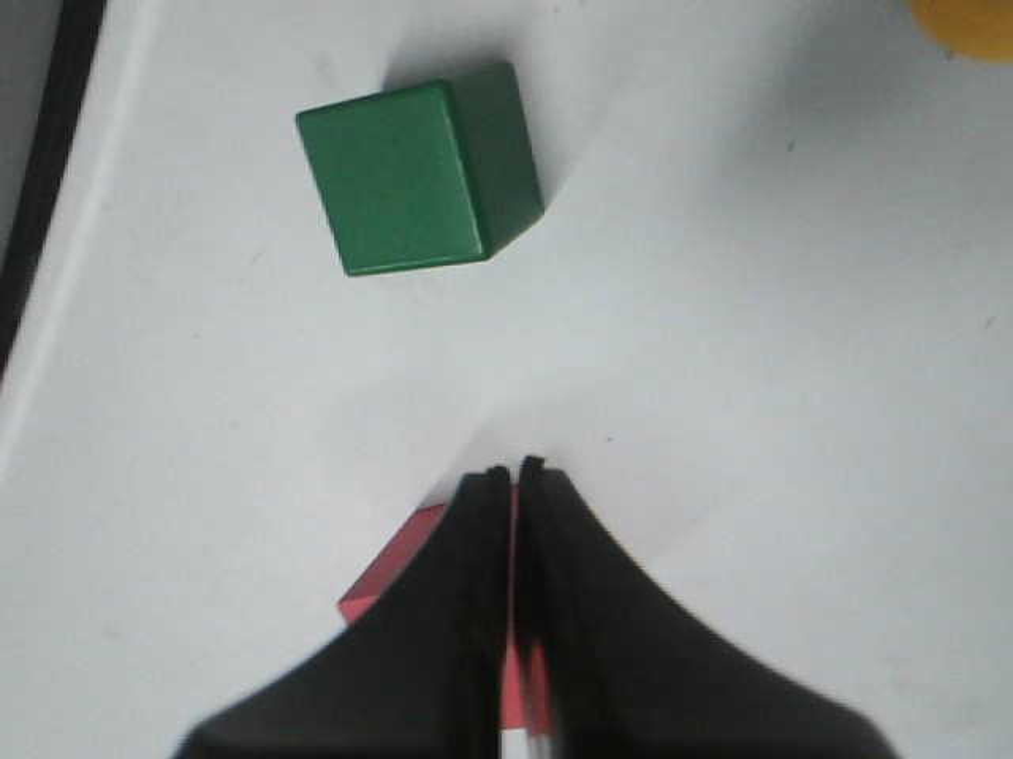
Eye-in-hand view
Tell me how wide the green cube located at (420,176) is. [cm]
=> ~6.6 cm.
If I'm looking through this camera, how far away is the green cube located at (420,176) (cm)?
=> ~20.8 cm.
